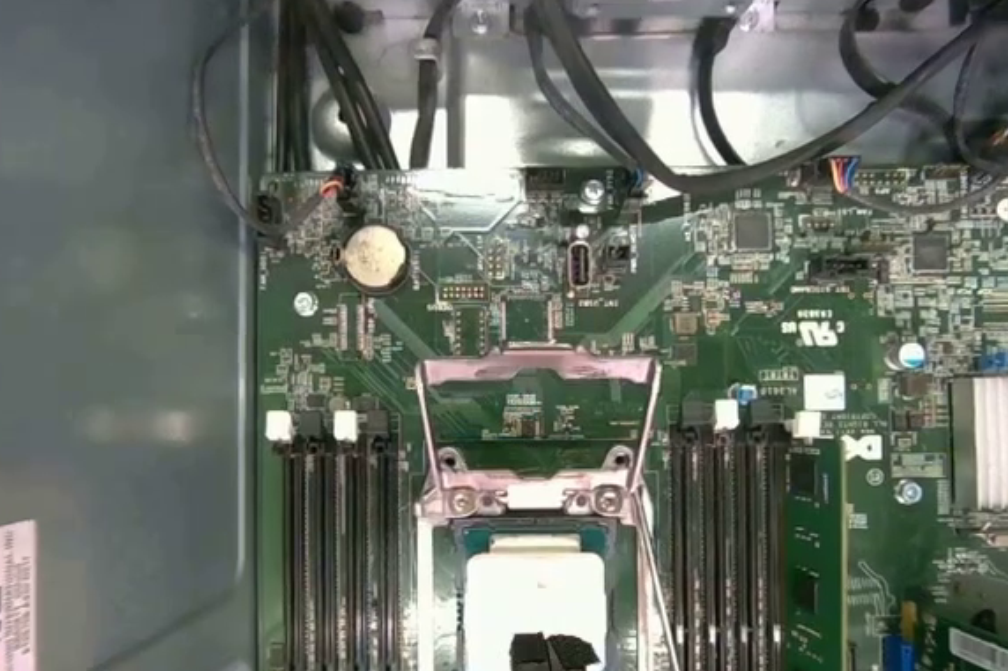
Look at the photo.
How should the wide green motherboard at (792, 268) be displaced, using the camera's left/right, up/down and forward/back directions, so that it sits where the flat silvery-beige cpu at (536, 592) is? Answer in metres. A rough figure will do.
Left: 0.08 m, down: 0.10 m, back: 0.01 m
To get the flat silvery-beige cpu over to the round coin battery, would it have to go right or left in the image?
Left
Estimate the width of the round coin battery: is it below 0.05 m?
Yes
